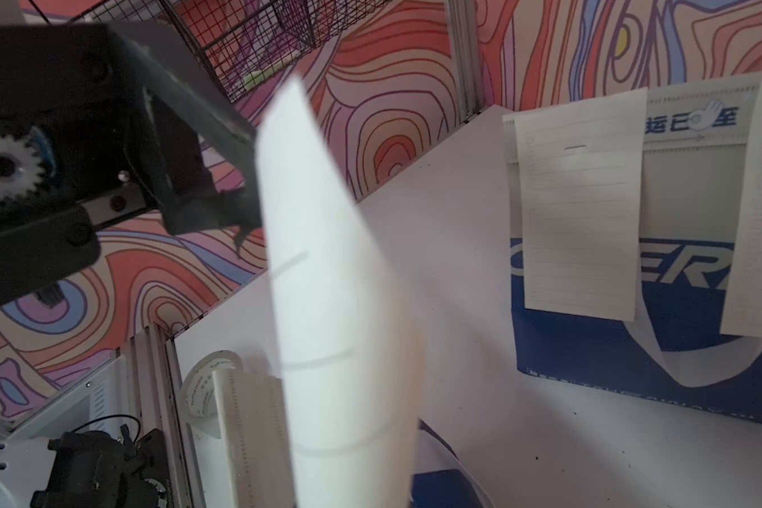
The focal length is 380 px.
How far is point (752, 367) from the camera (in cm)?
27.4
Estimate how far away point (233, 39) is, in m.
0.507
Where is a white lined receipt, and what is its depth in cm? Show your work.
Pixel: (581, 140)
Opposite edges: (571, 313), (581, 101)
Size in pixels = √((581 − 571)² + (313 − 101)²) = 212 px
Real size ≈ 14.1 cm
Distance from the camera = focal length × real size ÷ size in pixels = 380 × 14.1 ÷ 212 = 25.3 cm
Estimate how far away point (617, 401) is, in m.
0.369
